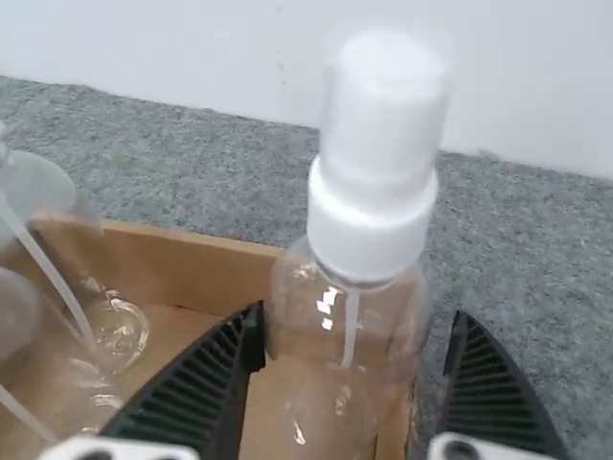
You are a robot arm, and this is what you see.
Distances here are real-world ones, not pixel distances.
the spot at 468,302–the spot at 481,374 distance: 4.2 inches
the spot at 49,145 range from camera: 11.7 inches
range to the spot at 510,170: 9.7 inches
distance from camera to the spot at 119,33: 12.1 inches
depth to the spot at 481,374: 3.8 inches
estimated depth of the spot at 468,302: 7.7 inches
